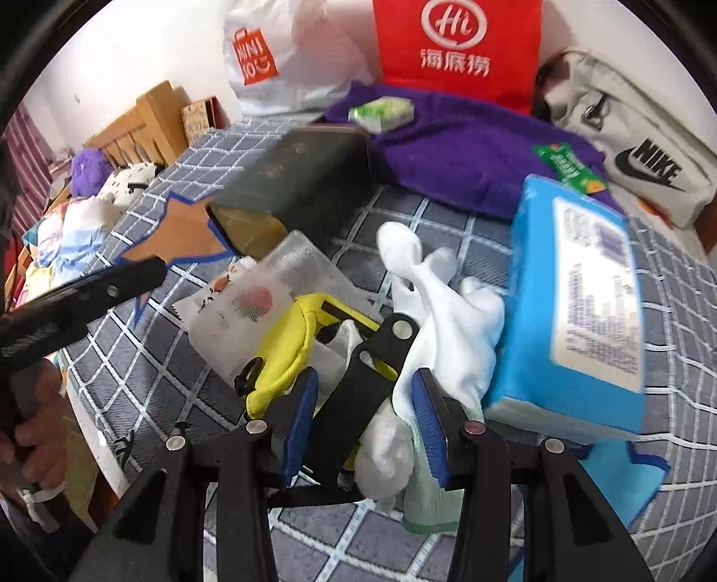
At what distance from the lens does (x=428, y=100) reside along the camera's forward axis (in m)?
0.295

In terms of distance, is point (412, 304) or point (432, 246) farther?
point (432, 246)

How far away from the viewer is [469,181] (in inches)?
7.38

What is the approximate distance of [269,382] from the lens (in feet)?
0.354

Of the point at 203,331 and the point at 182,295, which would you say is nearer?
the point at 203,331

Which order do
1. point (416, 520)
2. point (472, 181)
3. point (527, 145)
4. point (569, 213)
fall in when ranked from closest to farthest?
point (416, 520) → point (569, 213) → point (472, 181) → point (527, 145)

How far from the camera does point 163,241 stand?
24.2 centimetres

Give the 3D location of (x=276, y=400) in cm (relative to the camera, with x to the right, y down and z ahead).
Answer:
(-3.1, 3.3, 8.9)

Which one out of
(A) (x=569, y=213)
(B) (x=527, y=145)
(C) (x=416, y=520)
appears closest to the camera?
(C) (x=416, y=520)

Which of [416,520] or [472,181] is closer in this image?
[416,520]

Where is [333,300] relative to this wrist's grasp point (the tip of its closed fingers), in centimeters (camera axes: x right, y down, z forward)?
(-1.6, -3.9, 0.3)

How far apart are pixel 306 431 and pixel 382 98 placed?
381mm

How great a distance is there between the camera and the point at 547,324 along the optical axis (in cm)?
10.2

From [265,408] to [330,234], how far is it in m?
0.137

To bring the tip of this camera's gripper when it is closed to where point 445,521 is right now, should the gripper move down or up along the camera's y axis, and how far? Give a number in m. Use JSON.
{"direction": "down", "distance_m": 0.052}

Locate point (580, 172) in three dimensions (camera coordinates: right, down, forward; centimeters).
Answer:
(23.7, -14.5, 20.5)

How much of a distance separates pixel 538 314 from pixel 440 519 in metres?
0.097

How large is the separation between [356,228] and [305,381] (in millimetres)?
146

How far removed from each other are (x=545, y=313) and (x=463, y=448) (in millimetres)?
75

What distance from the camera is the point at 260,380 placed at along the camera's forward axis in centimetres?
11.1

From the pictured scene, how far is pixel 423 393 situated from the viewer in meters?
0.097

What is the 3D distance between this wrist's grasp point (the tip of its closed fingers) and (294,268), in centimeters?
7.3

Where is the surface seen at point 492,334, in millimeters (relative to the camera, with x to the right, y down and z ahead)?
(57, 13, 114)

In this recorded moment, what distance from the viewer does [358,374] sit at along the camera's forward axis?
115 millimetres

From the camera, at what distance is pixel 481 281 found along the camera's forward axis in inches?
7.11

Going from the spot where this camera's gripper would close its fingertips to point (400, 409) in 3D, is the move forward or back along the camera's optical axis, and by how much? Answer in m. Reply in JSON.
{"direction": "back", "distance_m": 0.022}

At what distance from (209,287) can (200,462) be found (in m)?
0.127
